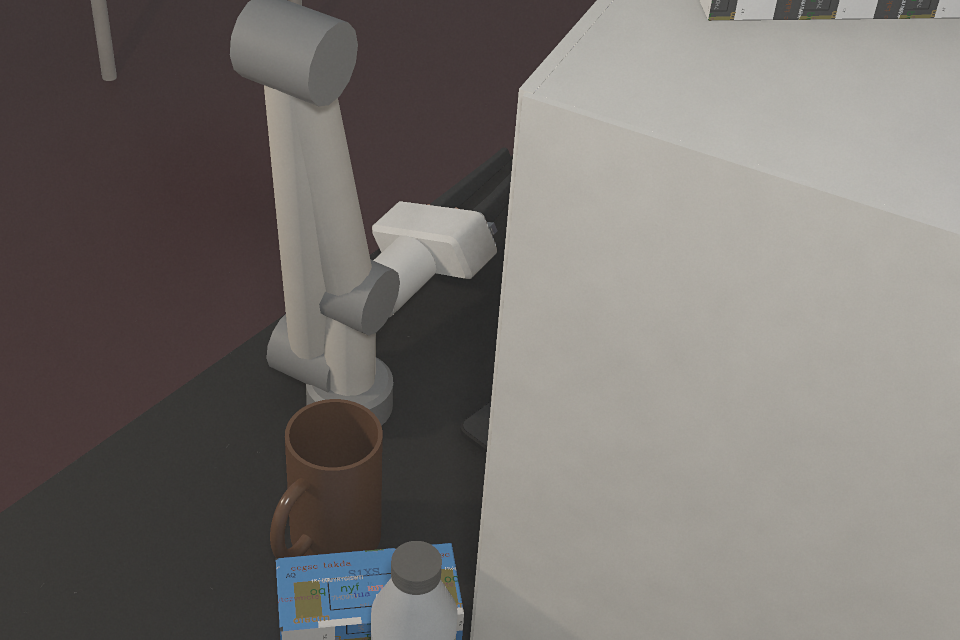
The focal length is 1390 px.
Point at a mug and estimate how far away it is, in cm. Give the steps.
Position in the image: (330, 493)
Edge pixels: (287, 478), (381, 479)
Size in pixels = √((381 − 287)² + (479 − 478)²) = 94 px
Real size ≈ 6.6 cm
Distance = focal length × real size / size in pixels = 1390 × 6.6 / 94 = 97.6 cm
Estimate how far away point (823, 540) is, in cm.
69.0
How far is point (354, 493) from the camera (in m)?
0.971
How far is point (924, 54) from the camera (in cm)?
65.2
